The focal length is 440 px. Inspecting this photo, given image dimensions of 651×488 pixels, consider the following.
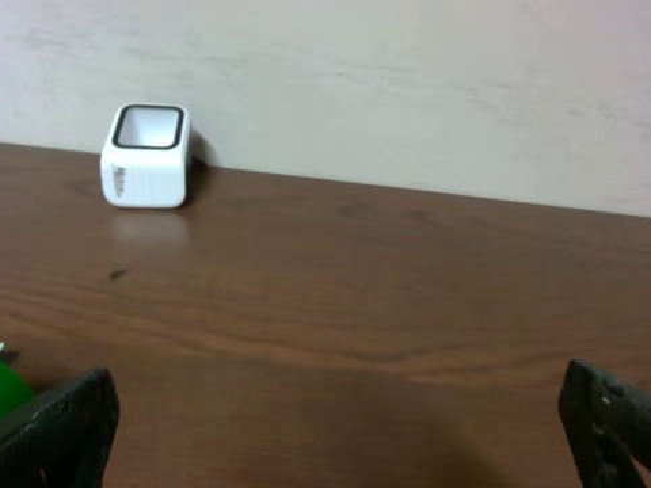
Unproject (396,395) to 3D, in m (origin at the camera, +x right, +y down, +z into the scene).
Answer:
(0.049, 0.105, 0.304)

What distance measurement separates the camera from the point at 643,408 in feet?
0.232

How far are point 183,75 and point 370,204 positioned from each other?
11.05 inches

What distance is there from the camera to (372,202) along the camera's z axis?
558mm

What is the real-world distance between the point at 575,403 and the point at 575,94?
0.530 m

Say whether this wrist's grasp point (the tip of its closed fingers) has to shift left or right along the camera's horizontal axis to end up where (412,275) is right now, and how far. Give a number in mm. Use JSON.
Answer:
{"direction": "right", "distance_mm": 84}

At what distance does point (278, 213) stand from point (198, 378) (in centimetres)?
24.7

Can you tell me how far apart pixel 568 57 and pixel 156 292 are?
50.3cm

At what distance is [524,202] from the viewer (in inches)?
23.26

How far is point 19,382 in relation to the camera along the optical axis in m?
0.230

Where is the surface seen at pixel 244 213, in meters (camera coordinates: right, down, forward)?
(-0.092, -0.035, 0.503)

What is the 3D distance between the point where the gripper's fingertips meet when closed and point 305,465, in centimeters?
18.7

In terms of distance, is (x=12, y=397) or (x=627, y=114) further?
(x=627, y=114)

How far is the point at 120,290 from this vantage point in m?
0.372

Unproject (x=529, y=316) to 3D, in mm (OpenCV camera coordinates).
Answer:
(183, 65, 391)

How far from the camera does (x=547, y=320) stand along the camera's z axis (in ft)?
1.271

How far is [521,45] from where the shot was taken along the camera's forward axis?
1.608 ft

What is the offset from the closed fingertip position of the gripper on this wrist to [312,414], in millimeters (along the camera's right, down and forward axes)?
(-9, 76, 191)

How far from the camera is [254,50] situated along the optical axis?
20.43 inches

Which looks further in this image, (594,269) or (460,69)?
(460,69)

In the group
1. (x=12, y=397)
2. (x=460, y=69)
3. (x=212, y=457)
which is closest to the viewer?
(x=12, y=397)

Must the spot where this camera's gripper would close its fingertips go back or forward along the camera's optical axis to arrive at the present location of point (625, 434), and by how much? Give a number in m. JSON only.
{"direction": "back", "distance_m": 0.021}

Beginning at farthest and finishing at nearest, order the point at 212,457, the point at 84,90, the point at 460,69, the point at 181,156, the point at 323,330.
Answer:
the point at 84,90 → the point at 460,69 → the point at 181,156 → the point at 323,330 → the point at 212,457

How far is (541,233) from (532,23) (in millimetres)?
239

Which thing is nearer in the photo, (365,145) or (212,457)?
(212,457)

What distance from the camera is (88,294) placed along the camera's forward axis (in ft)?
1.193

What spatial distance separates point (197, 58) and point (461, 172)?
14.18 inches
